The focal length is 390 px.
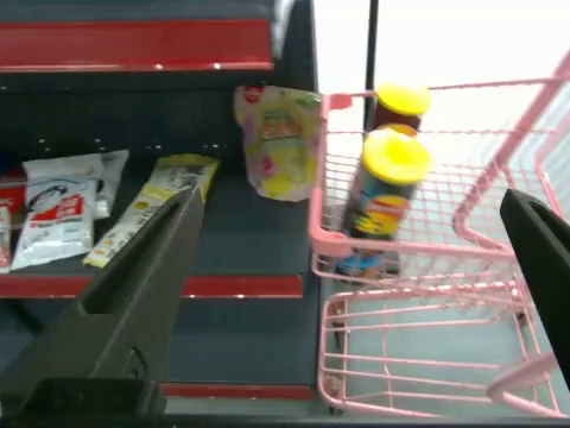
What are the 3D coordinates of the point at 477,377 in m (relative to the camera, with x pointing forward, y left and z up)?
(0.980, -0.503, -0.428)

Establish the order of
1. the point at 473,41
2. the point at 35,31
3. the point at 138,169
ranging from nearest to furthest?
the point at 35,31 → the point at 138,169 → the point at 473,41

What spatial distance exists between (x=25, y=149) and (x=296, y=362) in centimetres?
75.3

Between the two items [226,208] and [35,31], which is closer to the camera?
[35,31]

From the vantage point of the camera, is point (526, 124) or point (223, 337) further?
point (223, 337)

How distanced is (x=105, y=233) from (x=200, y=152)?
24.1cm

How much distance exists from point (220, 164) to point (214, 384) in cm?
50.6

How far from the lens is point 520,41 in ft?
7.327

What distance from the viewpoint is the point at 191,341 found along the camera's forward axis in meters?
0.982

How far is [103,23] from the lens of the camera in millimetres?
347

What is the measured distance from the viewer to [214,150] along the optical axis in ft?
2.707

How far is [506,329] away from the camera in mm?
1067

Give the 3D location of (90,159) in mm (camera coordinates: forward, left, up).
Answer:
(780, 367, 103)

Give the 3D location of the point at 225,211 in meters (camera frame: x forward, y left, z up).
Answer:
(0.741, 0.110, 0.005)

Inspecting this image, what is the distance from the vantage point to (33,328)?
41.74 inches

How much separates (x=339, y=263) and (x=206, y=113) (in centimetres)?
44.6

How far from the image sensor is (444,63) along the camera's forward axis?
83.72 inches

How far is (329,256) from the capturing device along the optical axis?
46.0cm

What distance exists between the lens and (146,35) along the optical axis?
0.347 m

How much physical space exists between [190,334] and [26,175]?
50.1 cm

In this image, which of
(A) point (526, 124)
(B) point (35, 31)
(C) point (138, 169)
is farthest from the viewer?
(C) point (138, 169)

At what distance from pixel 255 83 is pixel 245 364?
2.074 feet

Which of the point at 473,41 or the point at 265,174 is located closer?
the point at 265,174
